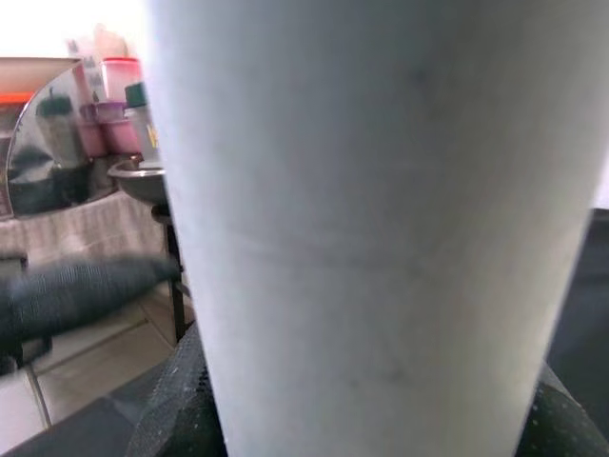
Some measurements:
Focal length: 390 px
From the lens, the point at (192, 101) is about 0.045 metres away.
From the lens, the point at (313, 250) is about 0.047 metres away.
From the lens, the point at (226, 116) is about 0.044 metres away.
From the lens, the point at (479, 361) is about 0.052 metres away.
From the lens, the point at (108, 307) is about 0.162 metres away.
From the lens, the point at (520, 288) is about 0.049 metres away.
